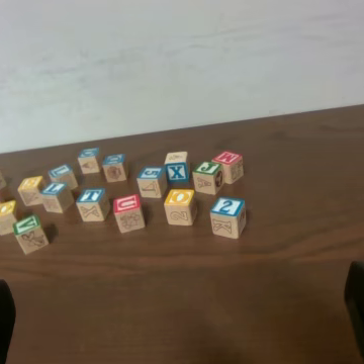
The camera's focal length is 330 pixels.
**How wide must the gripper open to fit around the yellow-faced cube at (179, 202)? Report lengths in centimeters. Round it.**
4 cm or so.

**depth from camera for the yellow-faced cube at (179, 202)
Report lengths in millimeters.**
The camera is 370 mm from the yellow-faced cube at (179, 202).

